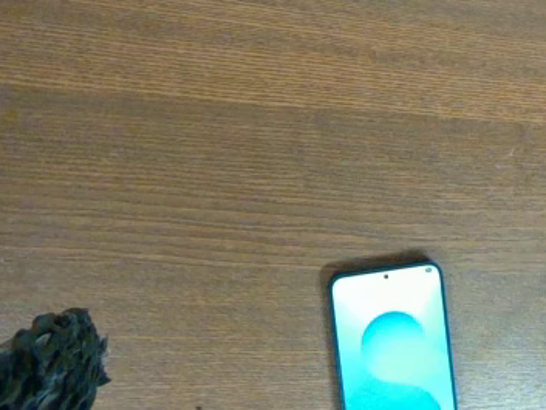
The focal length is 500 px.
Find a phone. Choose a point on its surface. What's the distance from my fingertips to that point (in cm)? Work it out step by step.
Where the fingertips would meet: pixel (334, 335), depth ≈ 9.5 cm
Phone: pixel (389, 300), depth ≈ 32.7 cm
Forward = object depth - fingertip depth = 32.7 - 9.5 = 23.2 cm
Right of the fingertips ≈ 3.3 cm
Down from the fingertips ≈ 6.0 cm
Straight-line distance = sqrt(forward^2 + right^2 + down^2) = sqrt(23.2^2 + 3.3^2 + 6.0^2) = 24.2 cm
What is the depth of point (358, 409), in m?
0.32
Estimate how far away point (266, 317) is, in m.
0.32
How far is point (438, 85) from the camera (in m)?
0.35
